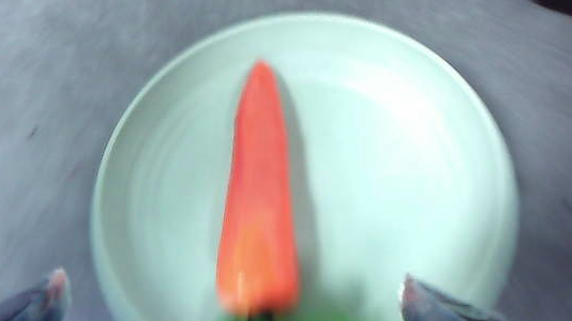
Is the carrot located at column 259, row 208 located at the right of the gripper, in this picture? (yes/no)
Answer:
Yes
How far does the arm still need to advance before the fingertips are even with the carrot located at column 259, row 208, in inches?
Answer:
3.4 in in the pointing direction.
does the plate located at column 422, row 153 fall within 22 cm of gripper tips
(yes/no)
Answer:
Yes
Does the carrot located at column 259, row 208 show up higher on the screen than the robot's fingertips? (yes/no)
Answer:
Yes.
